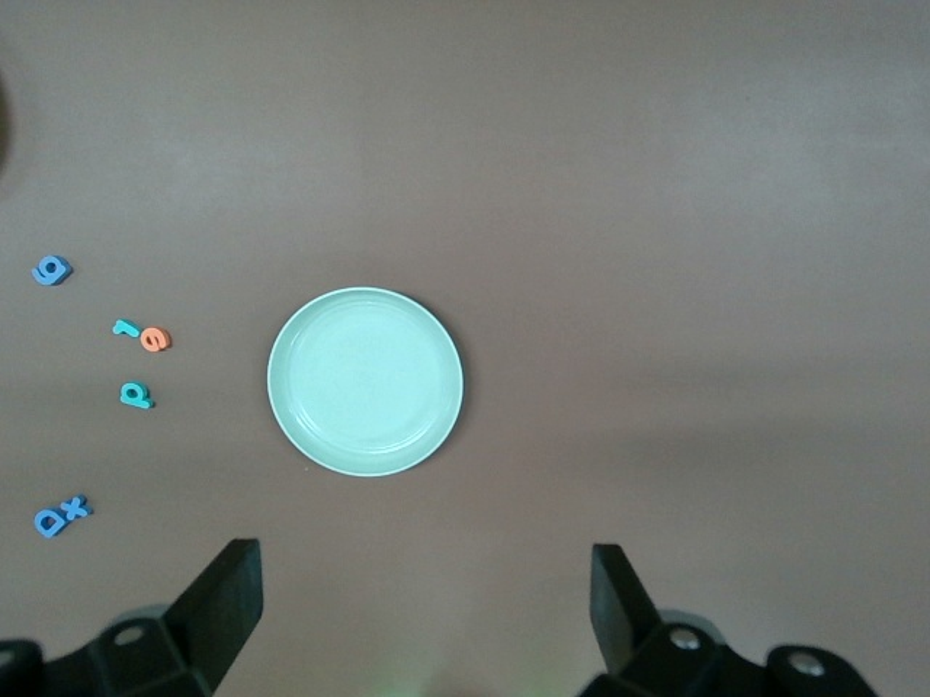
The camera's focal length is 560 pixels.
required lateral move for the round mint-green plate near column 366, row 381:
left
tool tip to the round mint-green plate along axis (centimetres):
42.8
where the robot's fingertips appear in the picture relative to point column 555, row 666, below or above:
above
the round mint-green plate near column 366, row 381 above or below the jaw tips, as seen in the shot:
above
